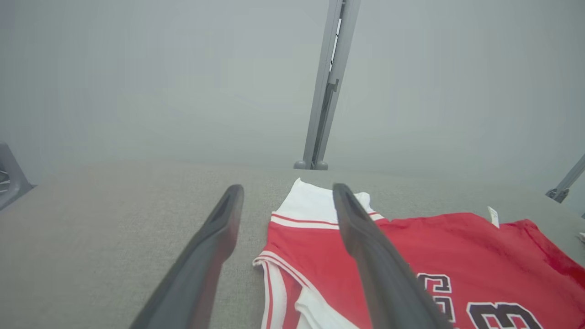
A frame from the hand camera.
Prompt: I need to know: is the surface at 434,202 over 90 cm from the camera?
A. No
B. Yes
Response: A

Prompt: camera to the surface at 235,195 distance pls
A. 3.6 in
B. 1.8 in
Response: A

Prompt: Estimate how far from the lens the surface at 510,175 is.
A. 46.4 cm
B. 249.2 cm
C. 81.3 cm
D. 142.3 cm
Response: C

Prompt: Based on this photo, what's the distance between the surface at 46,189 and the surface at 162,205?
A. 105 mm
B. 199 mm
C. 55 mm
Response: B

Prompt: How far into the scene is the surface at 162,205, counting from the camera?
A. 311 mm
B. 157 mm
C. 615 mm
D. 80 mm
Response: A

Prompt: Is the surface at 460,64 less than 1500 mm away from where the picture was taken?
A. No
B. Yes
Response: B

